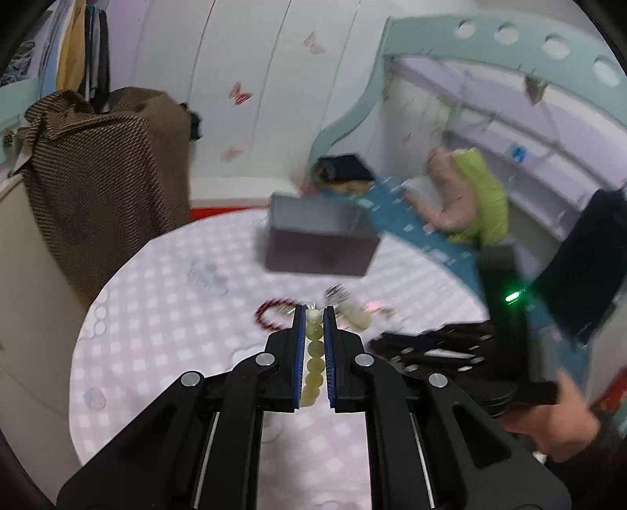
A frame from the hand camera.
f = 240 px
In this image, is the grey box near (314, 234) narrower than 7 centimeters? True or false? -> False
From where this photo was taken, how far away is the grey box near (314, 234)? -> 27.6 centimeters
